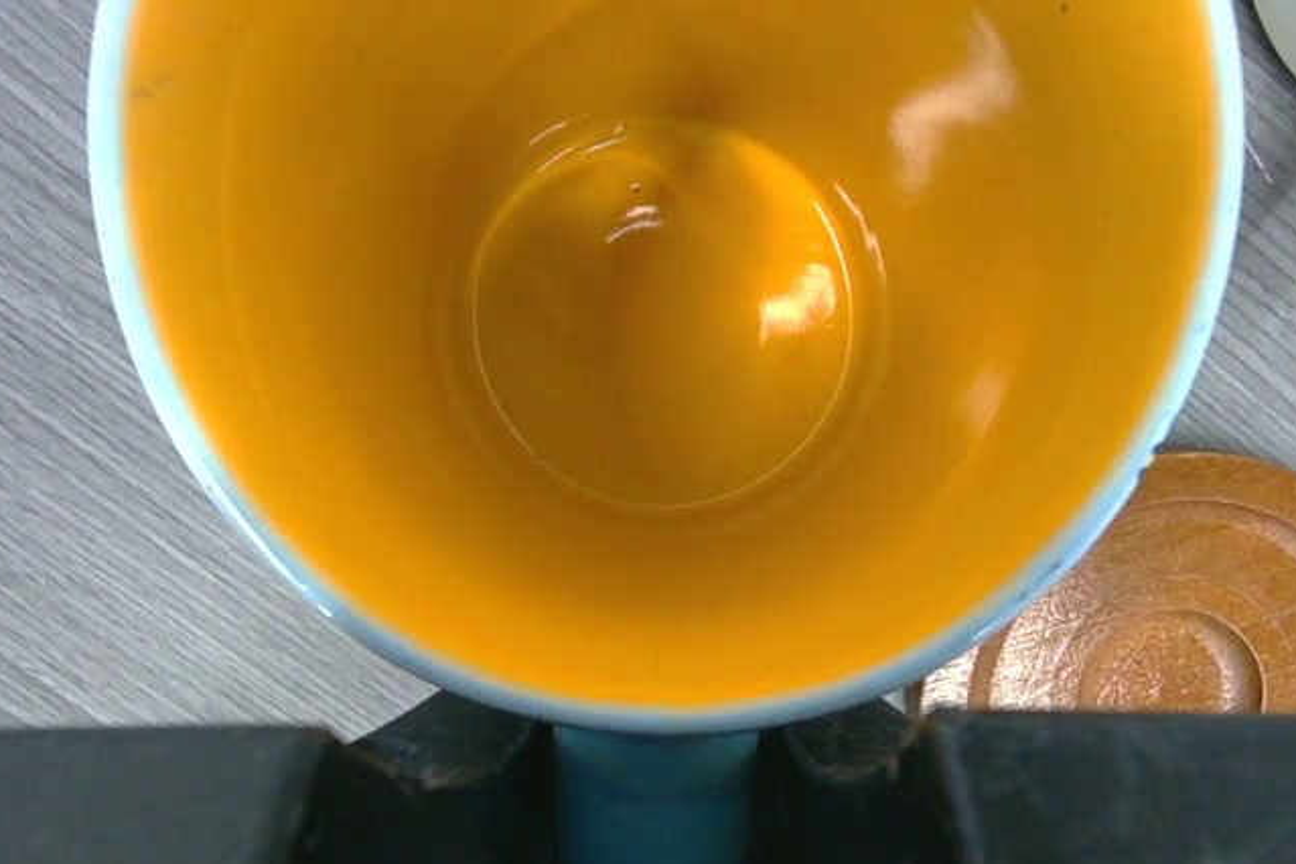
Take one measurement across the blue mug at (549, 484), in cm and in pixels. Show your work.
Physical size ≈ 6.9 cm
Edge pixels: (201, 484), (1134, 484)
Size in the image = 1134 - 201 = 933 px
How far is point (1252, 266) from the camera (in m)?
0.184
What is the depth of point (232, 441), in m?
0.066
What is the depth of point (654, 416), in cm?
15.1
